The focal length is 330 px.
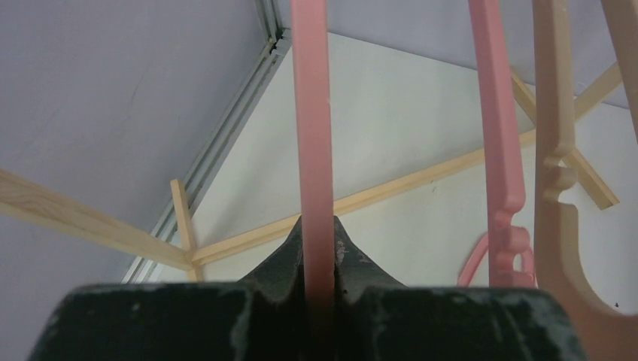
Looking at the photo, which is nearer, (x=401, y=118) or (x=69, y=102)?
(x=69, y=102)

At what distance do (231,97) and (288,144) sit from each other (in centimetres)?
17.9

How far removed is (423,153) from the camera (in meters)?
0.524

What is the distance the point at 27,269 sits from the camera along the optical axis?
14.52 inches

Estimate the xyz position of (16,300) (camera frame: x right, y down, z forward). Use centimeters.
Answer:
(-35.3, 13.6, 37.0)

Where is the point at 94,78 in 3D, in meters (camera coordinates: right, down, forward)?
(-0.262, -0.118, 0.367)

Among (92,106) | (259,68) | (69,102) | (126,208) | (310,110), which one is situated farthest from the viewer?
(259,68)

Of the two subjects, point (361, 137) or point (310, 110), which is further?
point (361, 137)

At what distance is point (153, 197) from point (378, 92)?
1.370 feet

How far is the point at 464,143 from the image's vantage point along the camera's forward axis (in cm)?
52.7

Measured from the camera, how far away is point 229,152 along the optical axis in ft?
1.827

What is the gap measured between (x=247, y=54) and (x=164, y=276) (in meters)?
0.426

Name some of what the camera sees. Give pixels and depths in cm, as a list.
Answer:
- bar (312, 135): 7.5 cm

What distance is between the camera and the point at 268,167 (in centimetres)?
52.9

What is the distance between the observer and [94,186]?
0.415 m

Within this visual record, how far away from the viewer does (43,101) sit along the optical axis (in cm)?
32.6

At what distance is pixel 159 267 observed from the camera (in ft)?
1.567

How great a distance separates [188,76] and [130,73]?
10.5 centimetres
